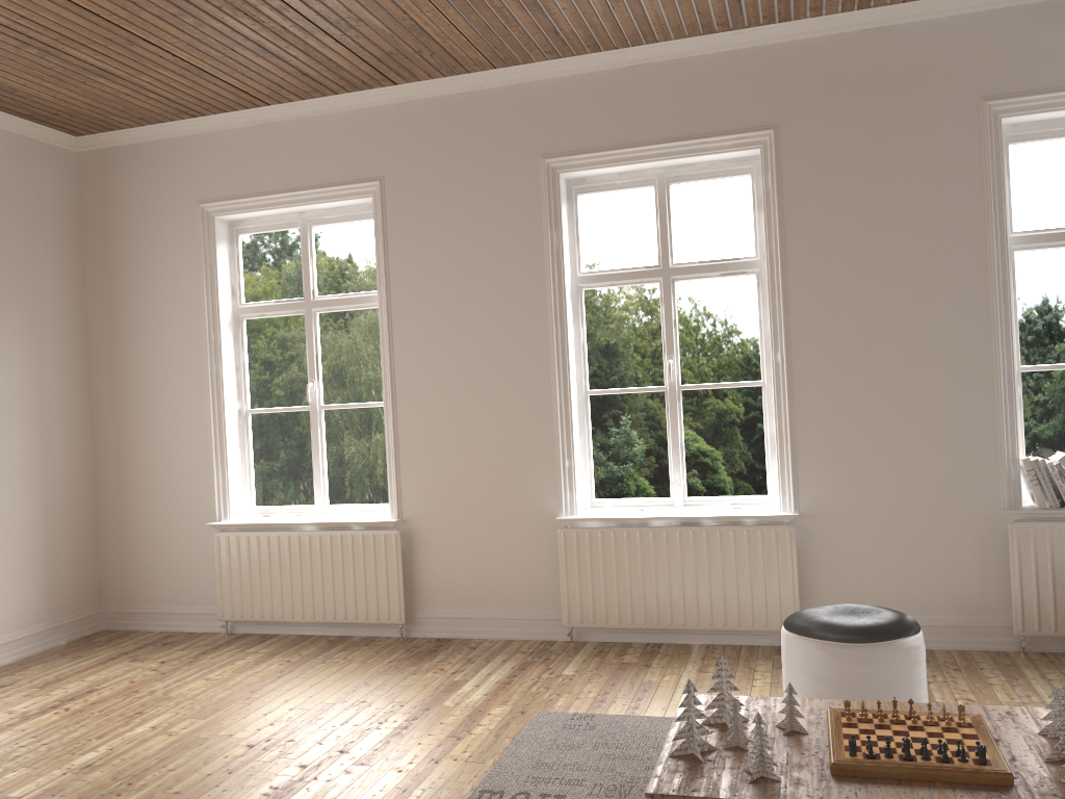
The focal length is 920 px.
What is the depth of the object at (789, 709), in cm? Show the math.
Edges: (788, 684), (801, 734)
Real size ≈ 15.2 cm
Size in the image = √((801 - 788)² + (734 - 684)²) = 52 px
Depth = focal length · real size / size in the image = 920 · 15.2 / 52 = 268.9 cm
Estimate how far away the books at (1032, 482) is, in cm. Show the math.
Edges: (1024, 457), (1043, 508)
Real size ≈ 25.7 cm
Size in the image = √((1043 - 1024)² + (508 - 457)²) = 54 px
Depth = focal length · real size / size in the image = 920 · 25.7 / 54 = 437.9 cm
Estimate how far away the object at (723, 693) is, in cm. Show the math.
Edges: (723, 655), (705, 724)
Real size ≈ 21.7 cm
Size in the image = √((723 - 705)² + (724 - 655)²) = 71 px
Depth = focal length · real size / size in the image = 920 · 21.7 / 71 = 281.2 cm
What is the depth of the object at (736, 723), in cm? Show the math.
Edges: (734, 697), (728, 748)
Real size ≈ 14.6 cm
Size in the image = √((734 - 728)² + (748 - 697)²) = 51 px
Depth = focal length · real size / size in the image = 920 · 14.6 / 51 = 263.4 cm
